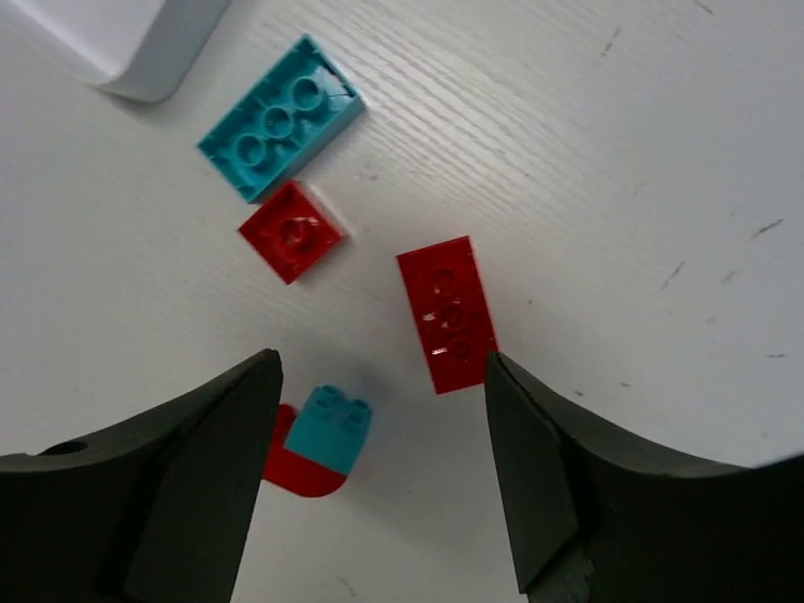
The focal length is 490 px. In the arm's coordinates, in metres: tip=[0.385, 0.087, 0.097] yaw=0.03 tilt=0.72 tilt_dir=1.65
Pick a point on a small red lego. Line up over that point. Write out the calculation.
Small red lego: pixel (440, 273)
Spot straight below the gripper: (397, 314)
Offset right in the image ≈ 0.020 m
Offset up in the image ≈ 0.021 m
Image right, in the arm's axes = (cos(yaw), sin(yaw)) = (cos(0.03), sin(0.03)) = (1.000, 0.030)
Image up, in the arm's axes = (-sin(yaw), cos(yaw)) = (-0.030, 1.000)
Move = offset right × image right + offset up × image up = 0.020 × (1.000, 0.030) + 0.021 × (-0.030, 1.000) = (0.019, 0.022) m
Goal = tip + move = (0.385, 0.087) + (0.019, 0.022) = (0.404, 0.109) m
Distance to move = √(0.019² + 0.022²) = 0.029 m
Lined up before moving (within 0.02 m)? 0.029 ≥ 0.02, so no
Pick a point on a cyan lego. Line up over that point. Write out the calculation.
Cyan lego: pixel (303, 103)
Spot straight below the gripper: (397, 314)
Offset right in the image ≈ -0.037 m
Offset up in the image ≈ 0.090 m
Image right, in the arm's axes = (cos(yaw), sin(yaw)) = (cos(0.03), sin(0.03)) = (1.000, 0.030)
Image up, in the arm's axes = (-sin(yaw), cos(yaw)) = (-0.030, 1.000)
Move = offset right × image right + offset up × image up = -0.037 × (1.000, 0.030) + 0.090 × (-0.030, 1.000) = (-0.040, 0.089) m
Goal = tip + move = (0.385, 0.087) + (-0.040, 0.089) = (0.345, 0.176) m
Distance to move = √((-0.040)² + 0.089²) = 0.098 m
Lined up before moving (within 0.02 m)? 0.098 ≥ 0.02, so no
